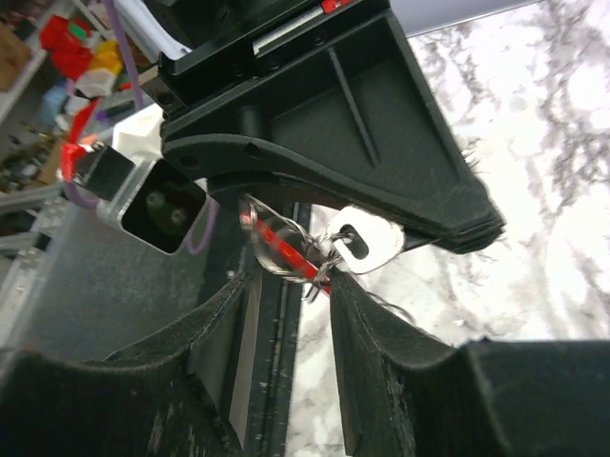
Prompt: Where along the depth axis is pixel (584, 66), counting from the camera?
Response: 470 millimeters

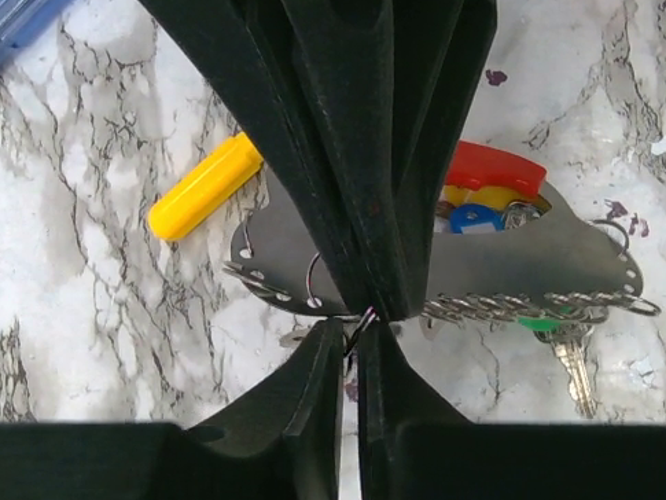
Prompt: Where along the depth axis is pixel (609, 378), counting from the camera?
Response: 213 millimeters

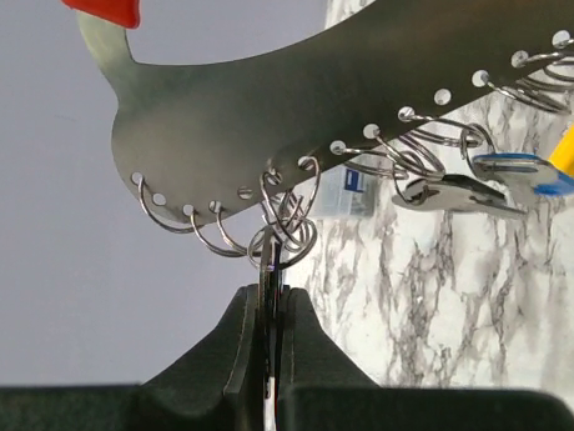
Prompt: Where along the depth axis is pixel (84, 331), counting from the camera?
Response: 646 millimeters

